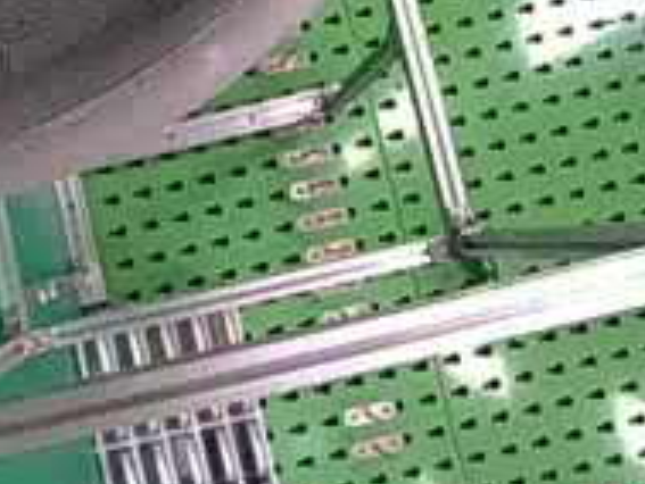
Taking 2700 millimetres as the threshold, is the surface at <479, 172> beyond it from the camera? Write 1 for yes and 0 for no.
0
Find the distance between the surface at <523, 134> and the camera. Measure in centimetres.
The surface at <523, 134> sits about 121.2 centimetres away.
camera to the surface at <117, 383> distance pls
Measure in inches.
Looks like 11.6 inches.
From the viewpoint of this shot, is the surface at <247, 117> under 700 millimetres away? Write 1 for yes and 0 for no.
0
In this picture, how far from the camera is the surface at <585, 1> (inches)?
48.5 inches.
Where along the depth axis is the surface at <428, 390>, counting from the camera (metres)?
1.184 metres.
